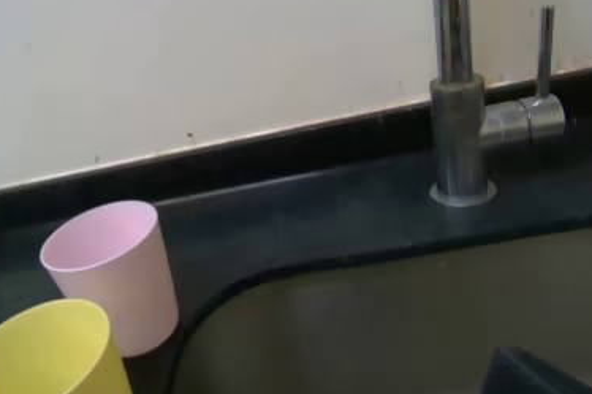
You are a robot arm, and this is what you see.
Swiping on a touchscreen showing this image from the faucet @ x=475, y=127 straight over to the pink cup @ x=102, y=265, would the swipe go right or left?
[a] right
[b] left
b
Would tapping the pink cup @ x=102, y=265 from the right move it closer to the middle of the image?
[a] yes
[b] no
b
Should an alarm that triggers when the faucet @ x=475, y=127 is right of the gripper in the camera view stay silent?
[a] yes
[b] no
b
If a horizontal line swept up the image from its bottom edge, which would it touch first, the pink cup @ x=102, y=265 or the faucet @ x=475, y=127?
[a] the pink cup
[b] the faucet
a
